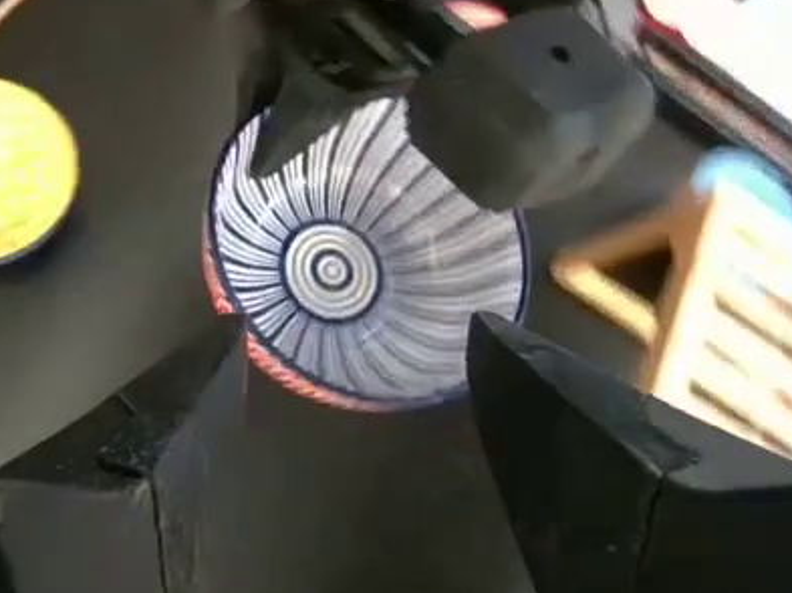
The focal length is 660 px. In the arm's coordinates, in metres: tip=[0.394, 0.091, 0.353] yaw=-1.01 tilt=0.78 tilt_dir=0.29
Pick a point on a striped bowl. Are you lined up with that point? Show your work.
Striped bowl: at (357, 259)
Going straight down, the gripper lands at: (191, 462)
Error right in the picture ≈ 0.044 m
Error up in the picture ≈ 0.069 m
Picture right, in the arm's axes = (cos(yaw), sin(yaw)) = (cos(-1.01), sin(-1.01)) = (0.532, -0.847)
Picture up, in the arm's axes = (-sin(yaw), cos(yaw)) = (0.847, 0.532)
Move = error right × picture right + error up × picture up = 0.044 × (0.532, -0.847) + 0.069 × (0.847, 0.532) = (0.082, -0.001) m
New position = tip + move = (0.394, 0.091) + (0.082, -0.001) = (0.476, 0.090) m
Distance to move = √(0.082² + (-0.001)²) = 0.082 m
Lined up (within 0.02 m)? 0.082 ≥ 0.02, so no
